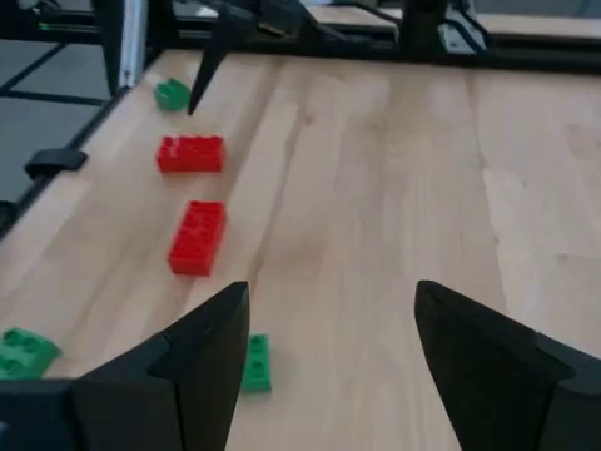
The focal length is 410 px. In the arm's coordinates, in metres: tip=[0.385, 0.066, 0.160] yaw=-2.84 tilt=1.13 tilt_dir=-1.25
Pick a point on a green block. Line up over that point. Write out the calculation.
Green block: pixel (256, 382)
Going straight down, the gripper lands: below the picture
Offset right in the picture ≈ -0.038 m
Offset up in the picture ≈ 0.040 m
Picture right, in the arm's axes = (cos(yaw), sin(yaw)) = (cos(-2.84), sin(-2.84)) = (-0.955, -0.297)
Picture up, in the arm's axes = (-sin(yaw), cos(yaw)) = (0.297, -0.955)
Move = offset right × picture right + offset up × picture up = -0.038 × (-0.955, -0.297) + 0.040 × (0.297, -0.955) = (0.048, -0.027) m
Target = tip + move = (0.385, 0.066) + (0.048, -0.027) = (0.433, 0.039) m
Distance to move = √(0.048² + (-0.027)²) = 0.055 m
Lined up before the move (within 0.02 m)? 0.055 ≥ 0.02, so no
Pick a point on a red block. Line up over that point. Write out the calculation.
Red block: pixel (197, 239)
Going straight down, the gripper lands: below the picture
Offset right in the picture ≈ -0.091 m
Offset up in the picture ≈ 0.153 m
Picture right, in the arm's axes = (cos(yaw), sin(yaw)) = (cos(-2.84), sin(-2.84)) = (-0.955, -0.297)
Picture up, in the arm's axes = (-sin(yaw), cos(yaw)) = (0.297, -0.955)
Move = offset right × picture right + offset up × picture up = -0.091 × (-0.955, -0.297) + 0.153 × (0.297, -0.955) = (0.132, -0.119) m
Target = tip + move = (0.385, 0.066) + (0.132, -0.119) = (0.517, -0.053) m
Distance to move = √(0.132² + (-0.119)²) = 0.178 m
Lined up before the move (within 0.02 m)? 0.178 ≥ 0.02, so no
